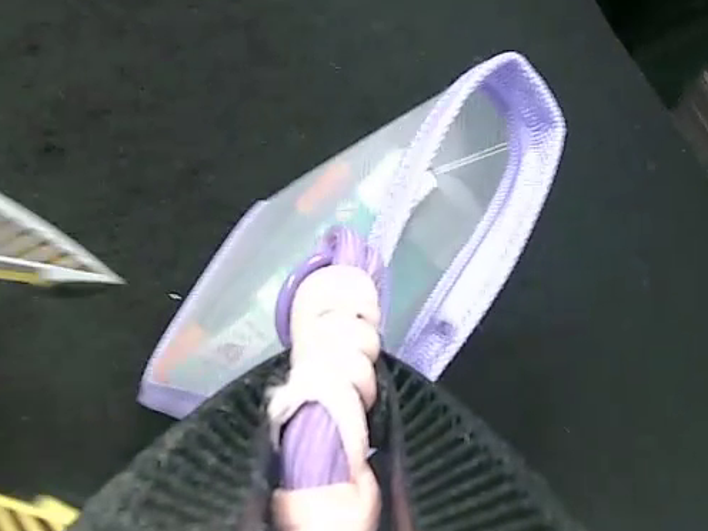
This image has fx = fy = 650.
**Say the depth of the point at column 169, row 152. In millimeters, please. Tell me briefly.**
356 mm or so.

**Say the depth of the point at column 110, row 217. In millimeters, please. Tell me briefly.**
340 mm or so.

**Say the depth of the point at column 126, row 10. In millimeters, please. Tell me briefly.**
368 mm or so.

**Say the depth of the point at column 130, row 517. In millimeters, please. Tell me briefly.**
86 mm or so.

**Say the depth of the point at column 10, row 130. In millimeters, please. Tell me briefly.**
336 mm or so.

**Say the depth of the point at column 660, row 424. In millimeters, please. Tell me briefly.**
407 mm or so.

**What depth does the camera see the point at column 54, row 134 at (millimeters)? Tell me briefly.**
About 342 mm from the camera.

